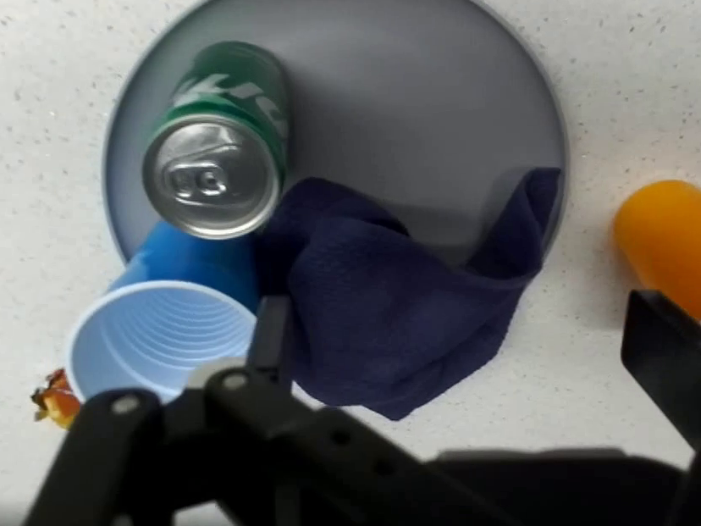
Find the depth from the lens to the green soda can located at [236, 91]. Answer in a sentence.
Looking through the camera, the green soda can located at [236, 91] is about 10.4 in away.

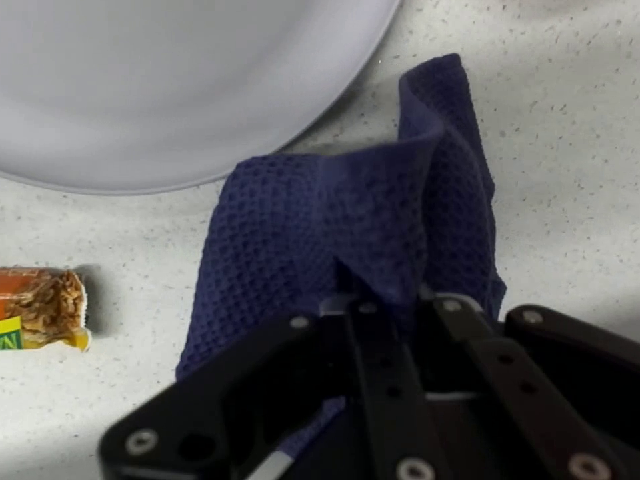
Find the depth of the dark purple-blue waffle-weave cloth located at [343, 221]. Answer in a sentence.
Looking through the camera, the dark purple-blue waffle-weave cloth located at [343, 221] is about 5.1 in away.

